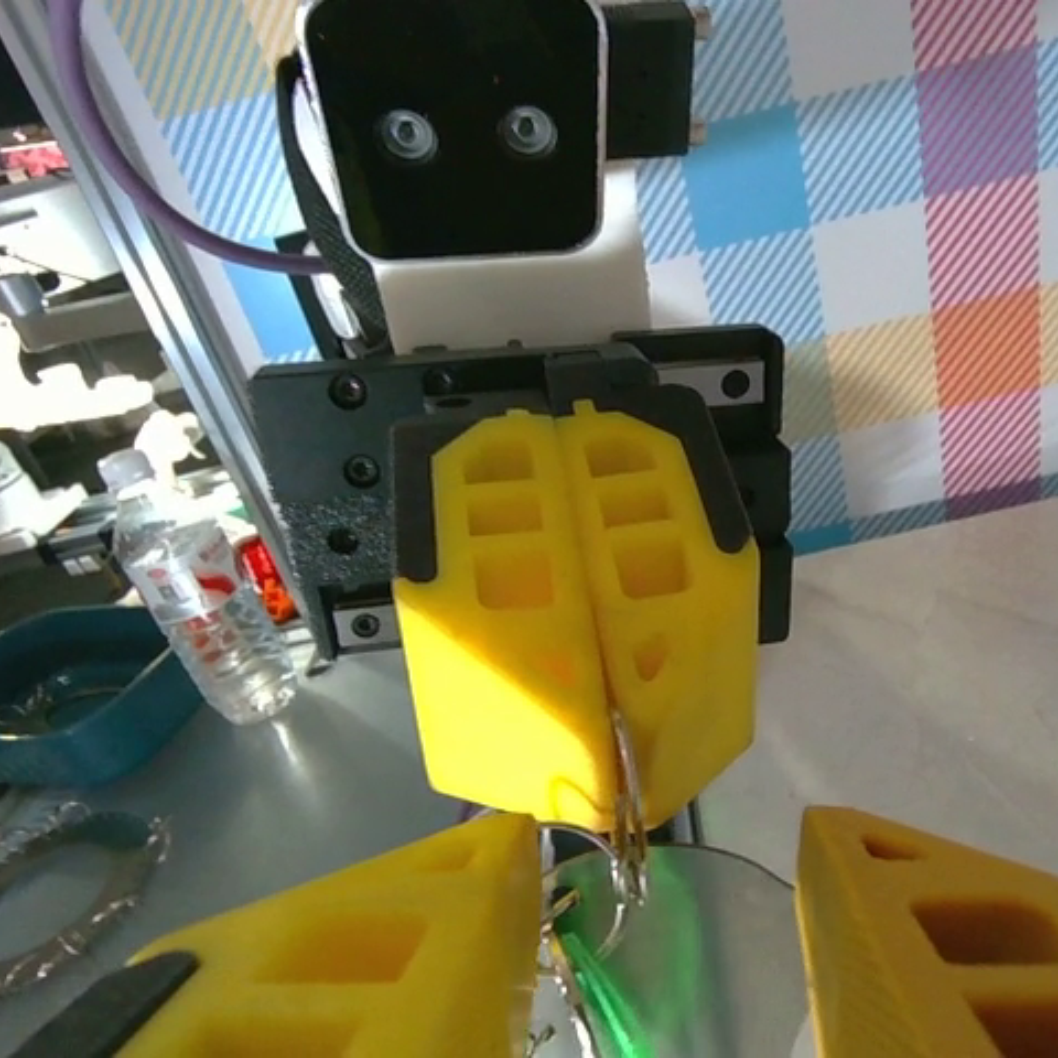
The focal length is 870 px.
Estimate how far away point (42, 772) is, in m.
0.652
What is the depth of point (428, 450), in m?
0.132
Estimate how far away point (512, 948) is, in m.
0.074
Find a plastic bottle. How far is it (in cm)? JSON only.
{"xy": [175, 556], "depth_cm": 62.1}
